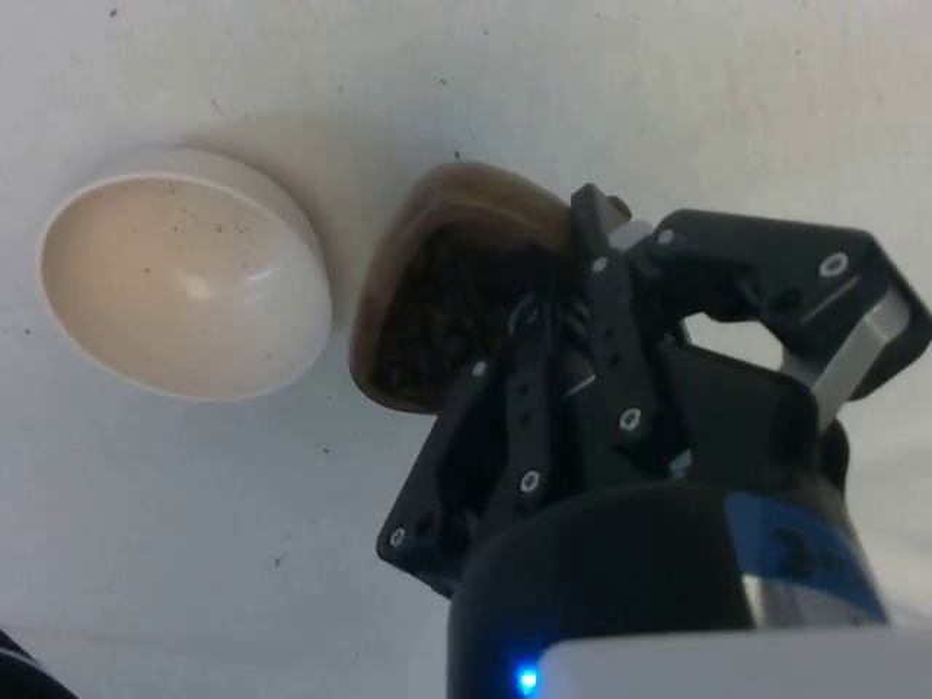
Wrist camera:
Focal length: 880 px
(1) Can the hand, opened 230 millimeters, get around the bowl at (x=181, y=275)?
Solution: Yes.
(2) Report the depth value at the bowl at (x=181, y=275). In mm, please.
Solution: Close to 420 millimeters.
